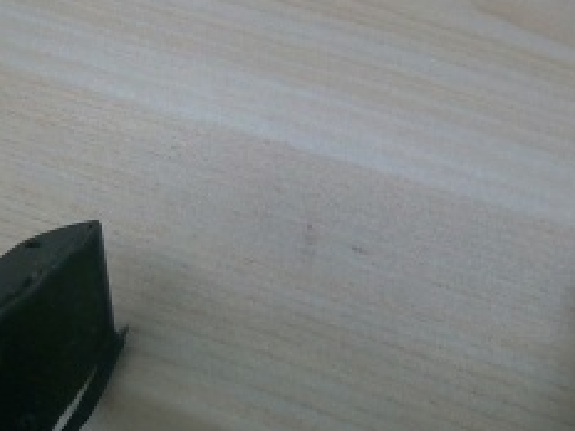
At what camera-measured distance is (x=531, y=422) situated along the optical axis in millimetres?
88

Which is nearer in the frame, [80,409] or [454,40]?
[80,409]

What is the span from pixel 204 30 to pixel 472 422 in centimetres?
10.3

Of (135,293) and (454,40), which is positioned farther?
(454,40)

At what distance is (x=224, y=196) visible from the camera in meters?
0.110

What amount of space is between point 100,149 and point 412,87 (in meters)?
0.070

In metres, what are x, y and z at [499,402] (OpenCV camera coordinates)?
(0.036, 0.032, 0.090)

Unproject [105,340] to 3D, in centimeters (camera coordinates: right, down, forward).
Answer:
(-3.1, 2.1, 9.4)

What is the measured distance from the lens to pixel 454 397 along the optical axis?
91 mm

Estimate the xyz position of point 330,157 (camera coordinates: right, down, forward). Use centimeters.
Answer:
(0.9, -1.2, 11.3)

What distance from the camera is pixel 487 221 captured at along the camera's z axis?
105mm

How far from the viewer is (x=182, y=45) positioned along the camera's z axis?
12.9cm

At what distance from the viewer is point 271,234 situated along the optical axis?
0.106 metres

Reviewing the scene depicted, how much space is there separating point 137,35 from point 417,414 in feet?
0.344

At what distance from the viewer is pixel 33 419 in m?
0.067

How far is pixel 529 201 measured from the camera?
10.6 centimetres

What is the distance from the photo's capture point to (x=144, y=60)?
0.418 feet

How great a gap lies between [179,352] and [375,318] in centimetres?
3.5

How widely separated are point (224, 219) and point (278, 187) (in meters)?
0.013

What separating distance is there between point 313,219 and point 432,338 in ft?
0.105
